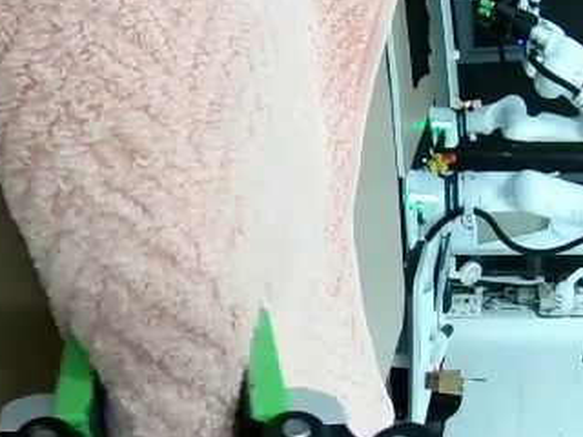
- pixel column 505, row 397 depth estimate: 398 centimetres.
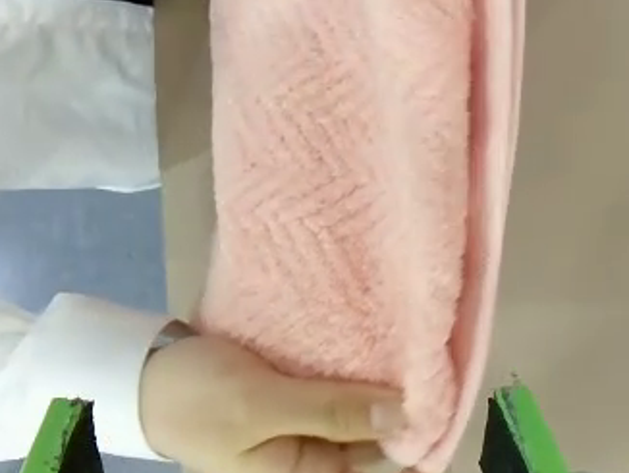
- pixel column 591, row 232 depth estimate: 50 centimetres.
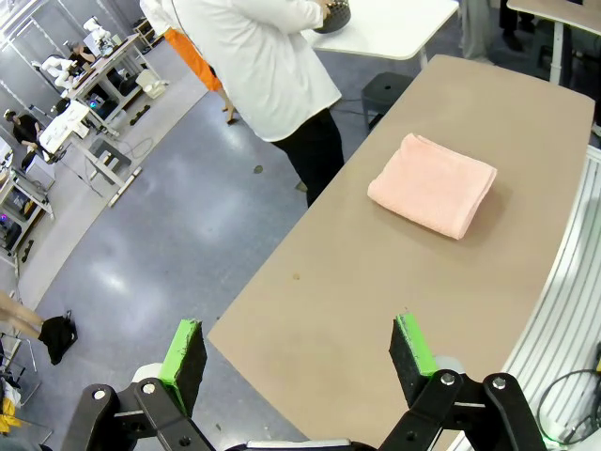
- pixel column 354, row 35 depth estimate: 130 centimetres.
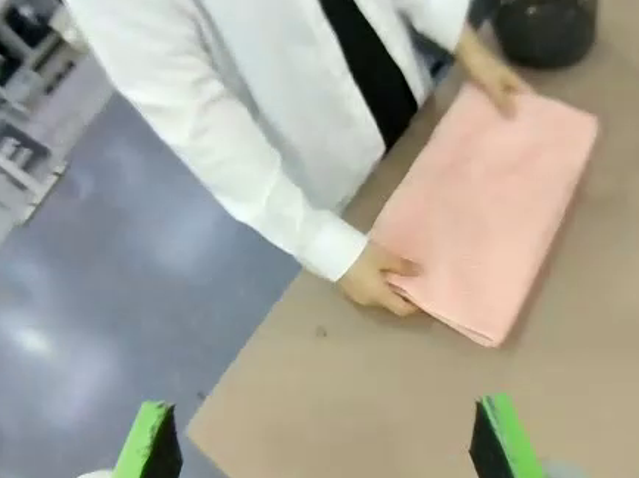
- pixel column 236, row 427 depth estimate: 76 centimetres.
